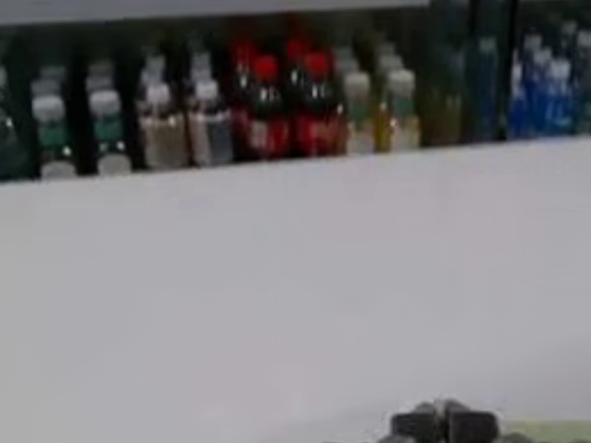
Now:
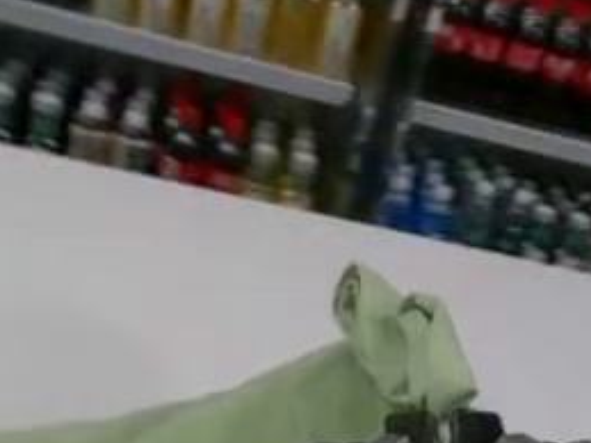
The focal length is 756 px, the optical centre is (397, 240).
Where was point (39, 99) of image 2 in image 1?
[97, 100]
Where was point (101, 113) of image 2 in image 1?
[166, 95]
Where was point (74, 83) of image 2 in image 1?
[121, 71]
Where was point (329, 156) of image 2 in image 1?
[426, 67]
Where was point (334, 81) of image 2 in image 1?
out of view
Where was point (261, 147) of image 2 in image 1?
[352, 78]
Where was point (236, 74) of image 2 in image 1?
[300, 3]
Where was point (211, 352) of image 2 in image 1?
out of view
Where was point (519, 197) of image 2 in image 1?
out of view
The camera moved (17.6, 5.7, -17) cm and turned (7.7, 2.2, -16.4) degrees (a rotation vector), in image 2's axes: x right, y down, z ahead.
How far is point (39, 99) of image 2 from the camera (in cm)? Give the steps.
In image 1: (97, 100)
Lens distortion: small
With the camera's turn undone = (97, 100) rotated by (-7.7, -2.2, 16.4) degrees = (108, 119)
Parallax in x = 108 - 39 = 69 px
Pixels from centre = 108 - 397 = -289 px
Depth = (focal length · move right - pixels from centre · move ahead) / parallax = (756 · 17.6 - (-289) · (-17)) / 69 = (13305.6 - 4913) / 69 = 8392.6 / 69 = 121.6 cm
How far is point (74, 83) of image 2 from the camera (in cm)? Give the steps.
In image 1: (121, 71)
Lens distortion: small
With the camera's turn undone = (121, 71) rotated by (-7.7, -2.2, 16.4) degrees = (140, 99)
Parallax in x = 140 - 74 = 66 px
Pixels from centre = 140 - 397 = -257 px
Depth = (focal length · move right - pixels from centre · move ahead) / parallax = (756 · 17.6 - (-257) · (-17)) / 66 = (13305.6 - 4369) / 66 = 8936.6 / 66 = 135.4 cm
